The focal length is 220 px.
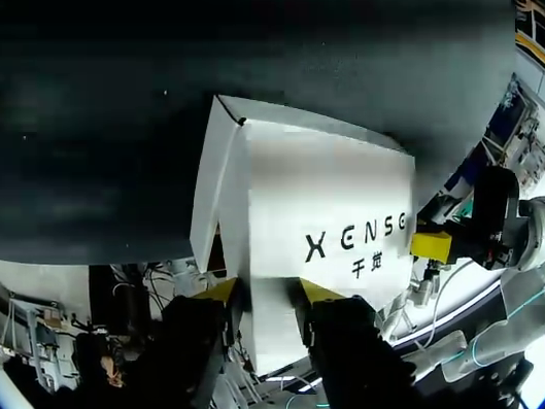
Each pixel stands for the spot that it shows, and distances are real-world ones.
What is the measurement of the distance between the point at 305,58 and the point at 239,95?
4.9 centimetres

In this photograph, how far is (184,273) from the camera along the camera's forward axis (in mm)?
1006

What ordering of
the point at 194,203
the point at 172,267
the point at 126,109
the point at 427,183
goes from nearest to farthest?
the point at 126,109 → the point at 194,203 → the point at 427,183 → the point at 172,267

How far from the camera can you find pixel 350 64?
12.6 centimetres

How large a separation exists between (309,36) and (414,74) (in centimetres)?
13.1

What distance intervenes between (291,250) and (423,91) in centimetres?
22.8

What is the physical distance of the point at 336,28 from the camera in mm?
101

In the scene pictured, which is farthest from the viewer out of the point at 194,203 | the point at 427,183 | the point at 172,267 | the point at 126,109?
the point at 172,267

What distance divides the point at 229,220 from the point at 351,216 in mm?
84

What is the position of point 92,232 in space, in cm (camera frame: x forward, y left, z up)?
(14.0, 15.7, -2.5)

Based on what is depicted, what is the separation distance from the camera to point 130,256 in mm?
186

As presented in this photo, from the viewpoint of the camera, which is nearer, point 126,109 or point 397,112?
point 126,109

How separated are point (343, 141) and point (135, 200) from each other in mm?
154

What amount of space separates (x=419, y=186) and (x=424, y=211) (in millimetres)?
863

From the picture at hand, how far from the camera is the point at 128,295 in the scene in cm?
107.7

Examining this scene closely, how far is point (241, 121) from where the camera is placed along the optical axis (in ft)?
0.306

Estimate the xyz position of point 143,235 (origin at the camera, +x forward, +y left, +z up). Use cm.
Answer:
(17.3, 11.7, -2.9)

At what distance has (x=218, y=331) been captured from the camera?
6.8 cm

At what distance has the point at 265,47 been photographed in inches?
3.92

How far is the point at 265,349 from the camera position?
0.393ft

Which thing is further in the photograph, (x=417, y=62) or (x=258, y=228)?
(x=417, y=62)

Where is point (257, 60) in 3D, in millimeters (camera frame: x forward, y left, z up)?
(104, 9, 82)

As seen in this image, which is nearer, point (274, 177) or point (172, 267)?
point (274, 177)
